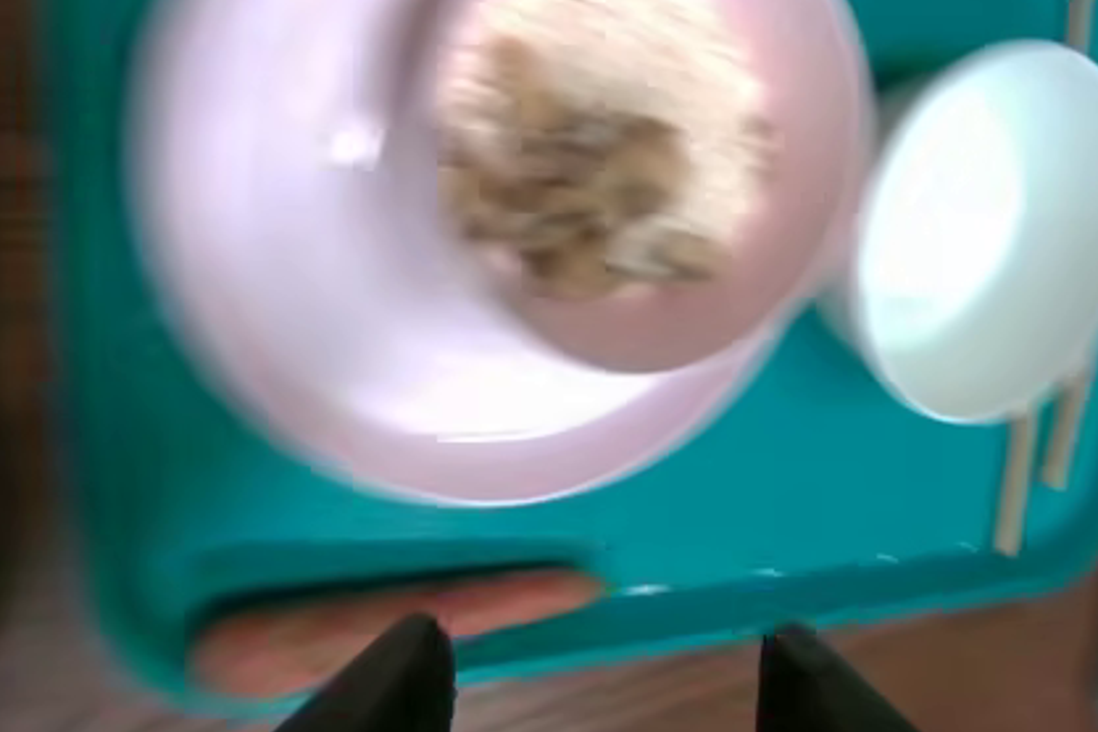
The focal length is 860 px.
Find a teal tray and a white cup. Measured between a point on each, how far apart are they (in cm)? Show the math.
Teal tray: at (807, 520), depth ≈ 33.0 cm
White cup: at (988, 272), depth ≈ 31.1 cm
Offset in the image plane ≈ 11.3 cm
Depth offset = 33.0 − 31.1 = 1.9 cm
Total distance = √(offset in the image plane² + depth offset²) = √(11.3² + 1.9²) = 11.5 cm
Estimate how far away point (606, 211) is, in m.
0.226
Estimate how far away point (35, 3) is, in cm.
19.4
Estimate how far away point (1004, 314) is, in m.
0.307
